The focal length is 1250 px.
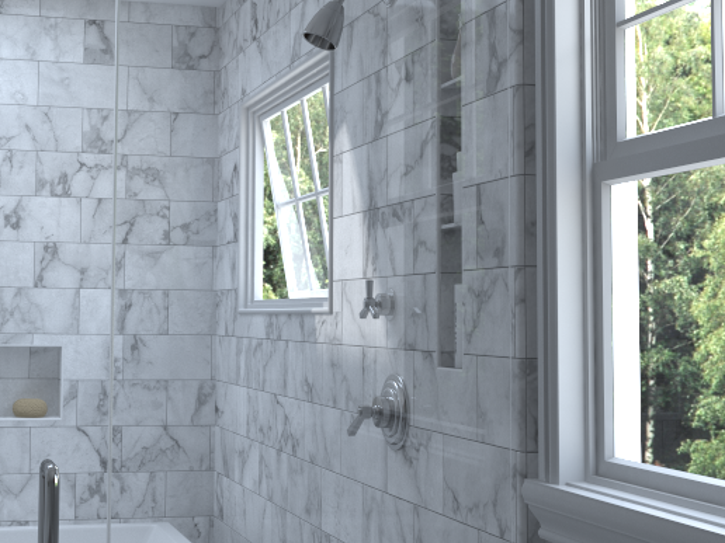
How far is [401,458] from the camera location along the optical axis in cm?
517

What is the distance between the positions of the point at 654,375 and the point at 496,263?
836 centimetres

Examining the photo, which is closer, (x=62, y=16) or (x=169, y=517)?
(x=169, y=517)

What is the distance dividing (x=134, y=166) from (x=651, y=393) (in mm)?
8011

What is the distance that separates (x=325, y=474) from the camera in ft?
17.7

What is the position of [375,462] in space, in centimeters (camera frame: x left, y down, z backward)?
(-5, 79, -523)

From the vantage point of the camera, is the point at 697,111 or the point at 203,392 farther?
the point at 697,111

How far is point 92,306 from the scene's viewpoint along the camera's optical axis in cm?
633

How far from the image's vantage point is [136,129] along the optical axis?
272 inches

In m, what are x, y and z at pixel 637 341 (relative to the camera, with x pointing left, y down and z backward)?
(-1.04, 0.26, -4.90)

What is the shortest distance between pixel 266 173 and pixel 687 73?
4.82 metres

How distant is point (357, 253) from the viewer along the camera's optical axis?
579 centimetres

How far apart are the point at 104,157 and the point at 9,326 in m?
1.16

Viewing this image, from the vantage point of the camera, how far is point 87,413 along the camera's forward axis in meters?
6.08

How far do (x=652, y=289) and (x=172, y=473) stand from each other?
8.44 metres

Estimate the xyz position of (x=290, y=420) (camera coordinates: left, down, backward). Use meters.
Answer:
(0.33, 0.68, -5.72)

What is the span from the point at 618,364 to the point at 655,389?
8790 mm

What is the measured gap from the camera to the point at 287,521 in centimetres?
552

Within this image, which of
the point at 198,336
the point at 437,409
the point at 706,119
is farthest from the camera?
the point at 198,336

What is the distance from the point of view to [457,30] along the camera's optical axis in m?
6.17

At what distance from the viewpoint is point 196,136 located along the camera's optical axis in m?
7.04

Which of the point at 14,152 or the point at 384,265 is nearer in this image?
the point at 384,265

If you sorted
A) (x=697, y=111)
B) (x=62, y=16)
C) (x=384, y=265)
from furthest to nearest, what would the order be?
(x=697, y=111), (x=62, y=16), (x=384, y=265)
